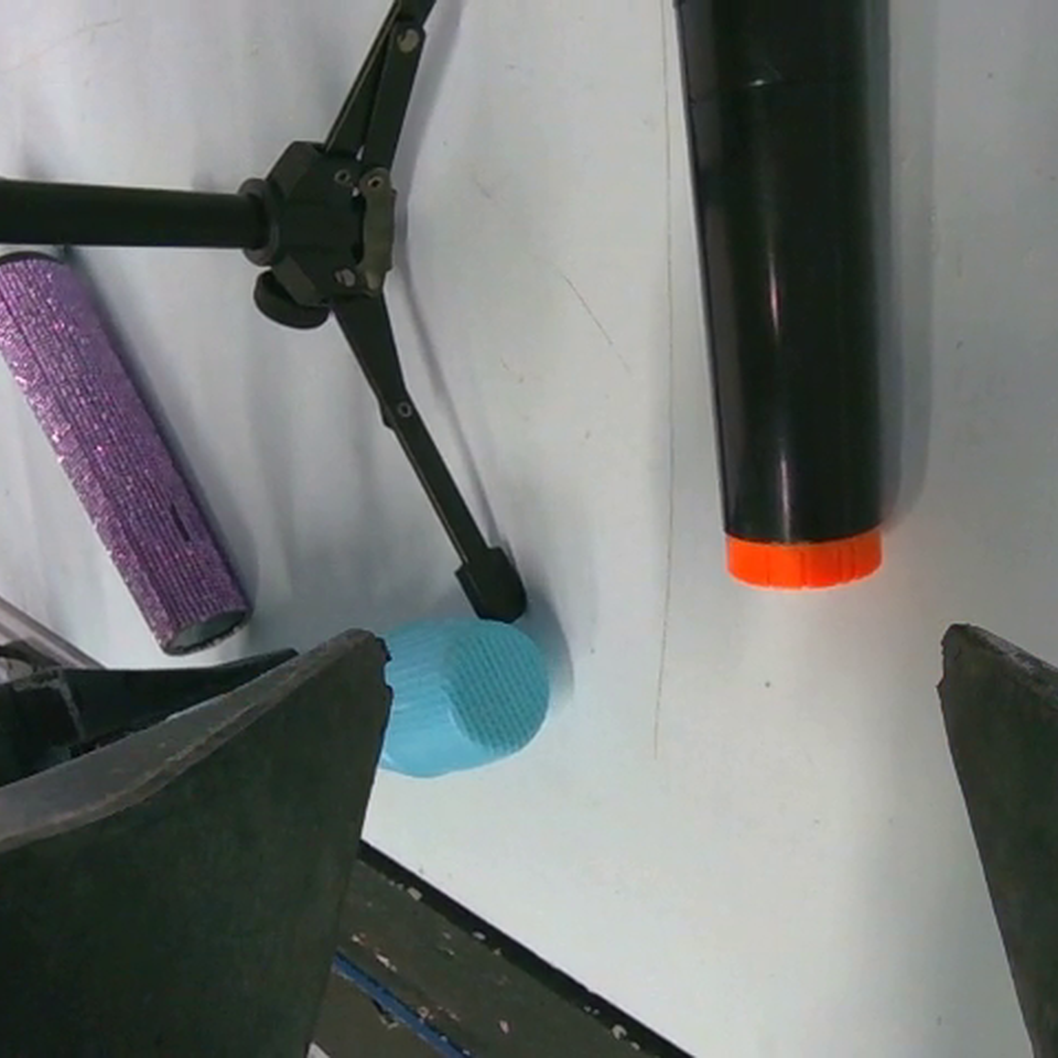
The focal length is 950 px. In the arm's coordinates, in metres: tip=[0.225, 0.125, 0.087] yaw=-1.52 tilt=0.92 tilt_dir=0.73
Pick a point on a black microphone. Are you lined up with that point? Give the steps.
Black microphone: pixel (772, 49)
Where the gripper would land if lowered vertically: (825, 578)
Offset right in the picture ≈ -0.010 m
Offset up in the picture ≈ 0.097 m
Picture right, in the arm's axes = (cos(yaw), sin(yaw)) = (cos(-1.52), sin(-1.52)) = (0.051, -0.999)
Picture up, in the arm's axes = (-sin(yaw), cos(yaw)) = (0.999, 0.051)
Move = offset right · picture right + offset up · picture up = -0.010 · (0.051, -0.999) + 0.097 · (0.999, 0.051) = (0.096, 0.015) m
New position = tip + move = (0.225, 0.125) + (0.096, 0.015) = (0.321, 0.140) m
Length of the move = √(0.096² + 0.015²) = 0.097 m
Lined up (within 0.02 m)? 0.097 ≥ 0.02, so no
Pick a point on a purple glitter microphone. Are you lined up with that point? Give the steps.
Purple glitter microphone: pixel (38, 309)
Where the gripper would land if lowered vertically: (825, 578)
Offset right in the picture ≈ -0.373 m
Offset up in the picture ≈ 0.054 m
Picture right, in the arm's axes = (cos(yaw), sin(yaw)) = (cos(-1.52), sin(-1.52)) = (0.051, -0.999)
Picture up, in the arm's axes = (-sin(yaw), cos(yaw)) = (0.999, 0.051)
Move = offset right · picture right + offset up · picture up = -0.373 · (0.051, -0.999) + 0.054 · (0.999, 0.051) = (0.035, 0.375) m
New position = tip + move = (0.225, 0.125) + (0.035, 0.375) = (0.260, 0.500) m
Length of the move = √(0.035² + 0.375²) = 0.377 m
Lined up (within 0.02 m)? 0.377 ≥ 0.02, so no
